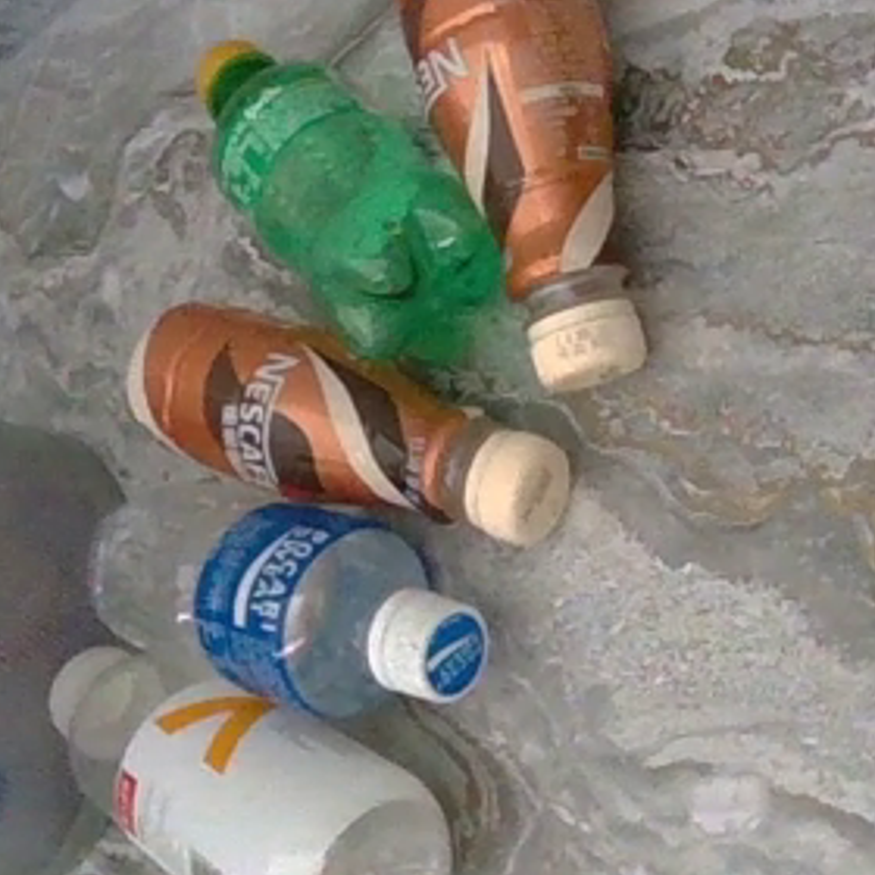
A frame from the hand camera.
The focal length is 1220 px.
The z-distance from the camera to the white bottle at (x=254, y=820) is 0.356 m.
The straight-line distance between the brown bottle at (x=317, y=414) and the orange bottle at (x=504, y=54) is 0.121 m.
Measured across, the brown bottle at (x=317, y=414) comes to 0.046 m.
The real-world width of the green bottle at (x=348, y=195) is close to 0.058 m.
Measured in 3D, the distance from the green bottle at (x=348, y=195) to the blue-label bottle at (x=307, y=610) is 0.127 m.
